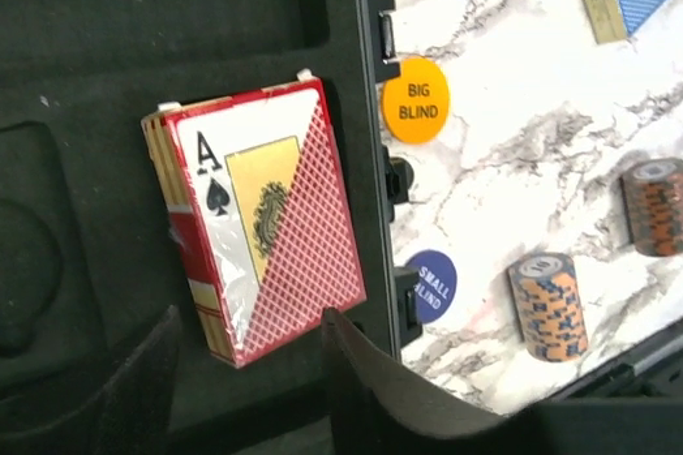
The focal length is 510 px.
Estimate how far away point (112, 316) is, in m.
0.189
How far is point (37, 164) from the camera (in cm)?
17.4
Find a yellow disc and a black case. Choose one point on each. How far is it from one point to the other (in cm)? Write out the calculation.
Yellow disc: pixel (415, 97), depth ≈ 29.6 cm
Black case: pixel (14, 56), depth ≈ 17.9 cm
Offset in the image plane ≈ 17.5 cm
Depth offset = 29.6 - 17.9 = 11.7 cm
Straight-line distance = √(offset in the image plane² + depth offset²) = √(17.5² + 11.7²) = 21.1 cm
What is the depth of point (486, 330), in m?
0.362
